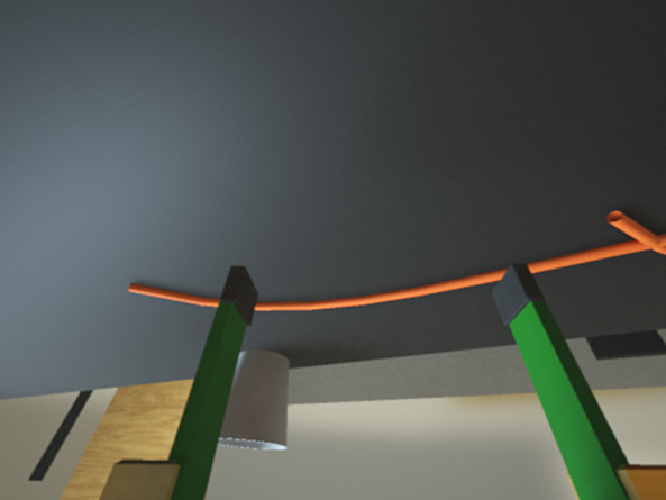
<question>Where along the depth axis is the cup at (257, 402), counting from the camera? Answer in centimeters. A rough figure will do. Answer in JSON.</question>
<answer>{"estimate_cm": 29}</answer>
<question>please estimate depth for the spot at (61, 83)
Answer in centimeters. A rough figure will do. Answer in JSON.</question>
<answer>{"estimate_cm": 11}</answer>
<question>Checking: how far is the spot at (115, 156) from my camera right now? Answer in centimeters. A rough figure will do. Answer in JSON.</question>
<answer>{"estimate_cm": 14}</answer>
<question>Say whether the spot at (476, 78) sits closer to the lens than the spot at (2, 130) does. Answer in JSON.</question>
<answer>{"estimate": true}</answer>
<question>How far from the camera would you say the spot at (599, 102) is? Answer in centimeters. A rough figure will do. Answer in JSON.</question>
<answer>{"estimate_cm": 10}</answer>
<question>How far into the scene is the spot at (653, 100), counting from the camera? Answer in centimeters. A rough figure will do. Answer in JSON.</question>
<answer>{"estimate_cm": 10}</answer>
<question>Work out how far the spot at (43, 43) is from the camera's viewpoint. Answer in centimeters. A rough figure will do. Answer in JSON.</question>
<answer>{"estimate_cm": 10}</answer>
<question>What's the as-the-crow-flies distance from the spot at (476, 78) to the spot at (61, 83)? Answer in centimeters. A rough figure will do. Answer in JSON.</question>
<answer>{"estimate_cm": 16}</answer>
